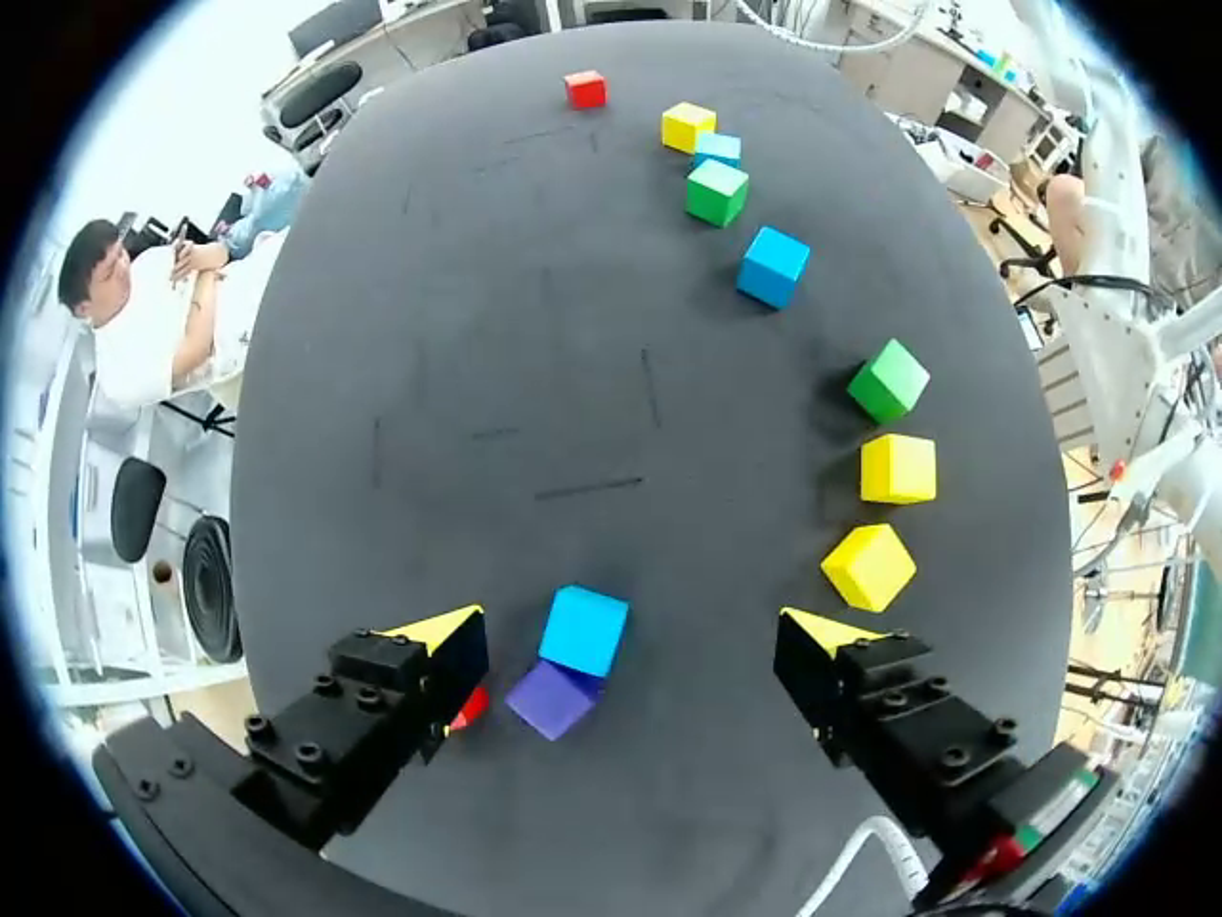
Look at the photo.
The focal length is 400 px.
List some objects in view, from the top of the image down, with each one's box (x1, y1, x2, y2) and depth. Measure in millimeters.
blue cube: [693, 132, 741, 168]; 201 mm
green cube: [685, 160, 748, 227]; 194 mm
blue cube: [737, 227, 810, 309]; 182 mm
green cube: [848, 340, 930, 424]; 167 mm
yellow cube: [861, 434, 938, 504]; 159 mm
yellow cube: [821, 523, 916, 611]; 153 mm
blue cube: [538, 585, 628, 678]; 156 mm
purple cube: [506, 659, 601, 741]; 150 mm

